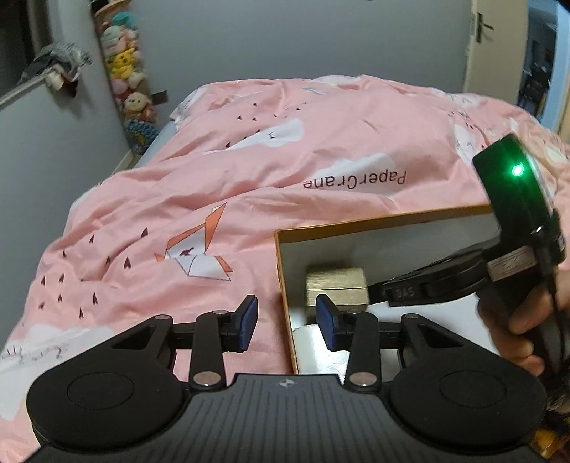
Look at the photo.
For this image, is the surface at 396,115 less than 20 centimetres away from the camera? True or false?
Answer:
false
Does the surface at 150,133 lie farther from the camera than the surface at 279,34? True or false?
Answer:
true
What's the camera depth reading for the surface at 129,343? Don't use digits.
Answer:
eight centimetres
In this picture, how far from the camera is the surface at 89,227? Don't use digits.
Answer:
thirty-four centimetres
